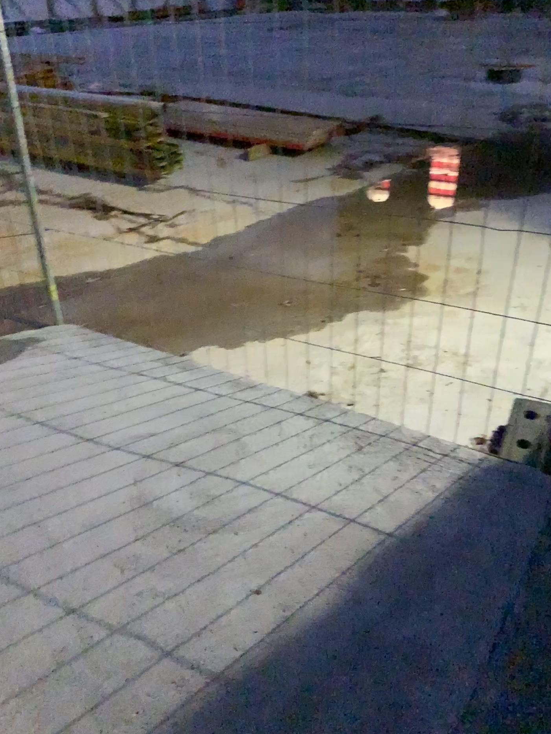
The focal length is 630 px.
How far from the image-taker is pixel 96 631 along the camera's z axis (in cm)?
168

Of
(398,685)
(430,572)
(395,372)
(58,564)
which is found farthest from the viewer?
(395,372)

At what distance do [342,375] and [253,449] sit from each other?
39.7 inches

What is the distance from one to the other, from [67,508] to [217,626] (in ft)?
2.38

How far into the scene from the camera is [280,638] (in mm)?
1626

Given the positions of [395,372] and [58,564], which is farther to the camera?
[395,372]

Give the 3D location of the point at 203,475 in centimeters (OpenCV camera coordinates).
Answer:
(-25, 38, 220)

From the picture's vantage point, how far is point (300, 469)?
219cm

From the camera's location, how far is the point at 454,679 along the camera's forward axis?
1.50 metres

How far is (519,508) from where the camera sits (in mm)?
1973

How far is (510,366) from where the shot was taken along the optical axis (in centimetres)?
320

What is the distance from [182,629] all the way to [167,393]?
118cm

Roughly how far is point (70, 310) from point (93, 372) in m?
1.11

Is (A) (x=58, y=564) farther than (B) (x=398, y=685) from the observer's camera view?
Yes

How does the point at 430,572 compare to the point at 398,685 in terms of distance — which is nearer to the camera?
the point at 398,685

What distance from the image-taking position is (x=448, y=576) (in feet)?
5.77

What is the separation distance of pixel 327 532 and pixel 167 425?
2.75 feet

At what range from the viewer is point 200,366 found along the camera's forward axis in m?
2.93

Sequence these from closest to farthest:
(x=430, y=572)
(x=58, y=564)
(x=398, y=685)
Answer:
(x=398, y=685) → (x=430, y=572) → (x=58, y=564)

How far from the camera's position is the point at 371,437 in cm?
232

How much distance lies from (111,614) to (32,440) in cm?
97

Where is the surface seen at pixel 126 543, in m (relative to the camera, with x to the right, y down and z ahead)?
(-0.46, 0.55, 1.95)

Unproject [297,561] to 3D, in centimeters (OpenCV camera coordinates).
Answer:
(7, 57, 184)
